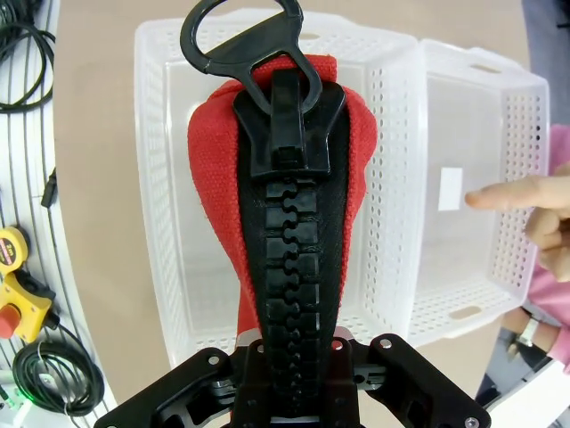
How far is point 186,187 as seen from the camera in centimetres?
27.8

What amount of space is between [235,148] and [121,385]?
13.91 inches

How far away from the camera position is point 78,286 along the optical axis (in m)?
0.271

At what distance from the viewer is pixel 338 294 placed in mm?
81

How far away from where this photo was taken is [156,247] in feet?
0.709

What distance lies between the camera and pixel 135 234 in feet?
0.904

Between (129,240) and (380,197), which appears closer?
(129,240)

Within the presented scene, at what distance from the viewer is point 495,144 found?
0.352m

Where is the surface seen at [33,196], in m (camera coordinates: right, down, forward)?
(-0.351, -0.033, 0.354)

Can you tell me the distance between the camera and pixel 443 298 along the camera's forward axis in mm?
363

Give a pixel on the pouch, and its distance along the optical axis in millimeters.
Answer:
(285, 224), 74 millimeters

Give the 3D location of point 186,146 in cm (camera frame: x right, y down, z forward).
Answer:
(-8.6, -6.4, 26.8)

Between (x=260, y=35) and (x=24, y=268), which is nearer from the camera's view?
(x=260, y=35)

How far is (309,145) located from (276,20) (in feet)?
0.135

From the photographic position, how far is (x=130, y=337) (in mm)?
297

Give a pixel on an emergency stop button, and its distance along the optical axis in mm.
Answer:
[18, 308], 324 mm

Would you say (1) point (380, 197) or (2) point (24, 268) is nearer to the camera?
(1) point (380, 197)

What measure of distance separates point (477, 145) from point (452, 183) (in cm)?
6.3

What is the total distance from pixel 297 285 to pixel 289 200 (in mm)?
20
